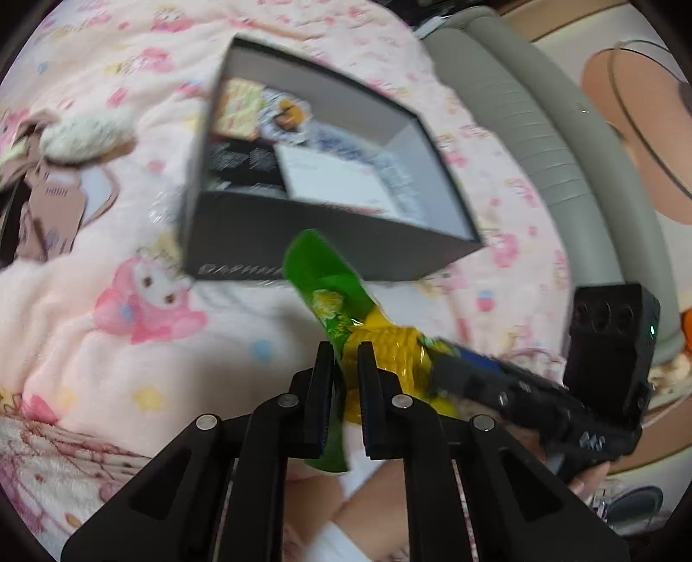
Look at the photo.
I'm trying to figure out if the spot at column 548, row 261 or the spot at column 200, row 258 is closer to the camera. Which? Return JSON. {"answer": "spot at column 200, row 258"}
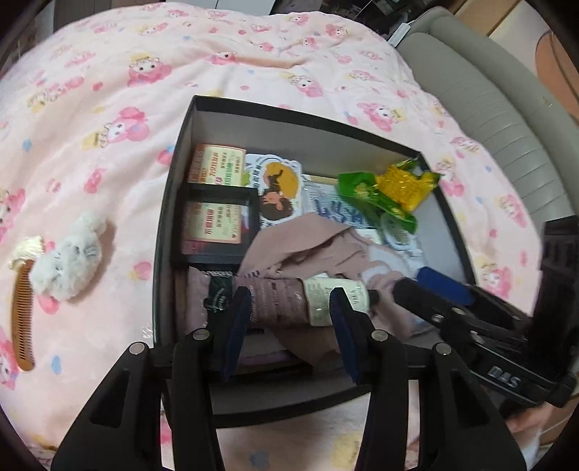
I'm trying to figure out if the spot at column 300, row 186 or the spot at column 424, row 87 is closer to the camera. Which? Return JSON. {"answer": "spot at column 300, row 186"}
